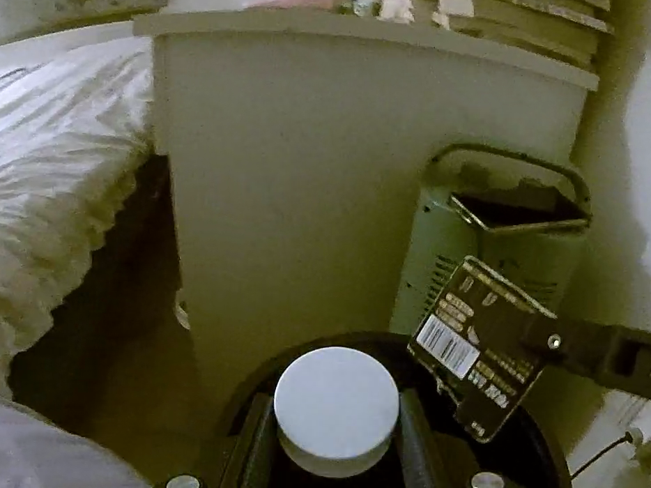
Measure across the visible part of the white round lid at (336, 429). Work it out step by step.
Actual size ≈ 3.8 cm
Endpoints: (336, 346), (336, 478)
Apparent size = 478 − 346 = 132 px
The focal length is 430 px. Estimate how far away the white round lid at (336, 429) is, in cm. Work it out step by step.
Distance = focal length × actual size / apparent size = 430 × 3.8 / 132 = 12.4 cm
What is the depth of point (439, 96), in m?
0.478
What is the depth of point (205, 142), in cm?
48.3
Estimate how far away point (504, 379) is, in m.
0.178
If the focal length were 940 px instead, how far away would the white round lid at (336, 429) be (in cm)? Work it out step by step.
Distance = focal length × actual size / apparent size = 940 × 3.8 / 132 = 27.1 cm
